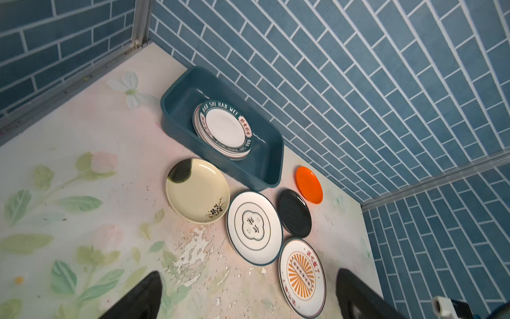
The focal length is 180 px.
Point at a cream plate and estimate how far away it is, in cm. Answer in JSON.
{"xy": [197, 190], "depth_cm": 42.1}
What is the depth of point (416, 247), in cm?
74.4
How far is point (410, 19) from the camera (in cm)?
44.4
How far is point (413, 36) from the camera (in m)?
0.47
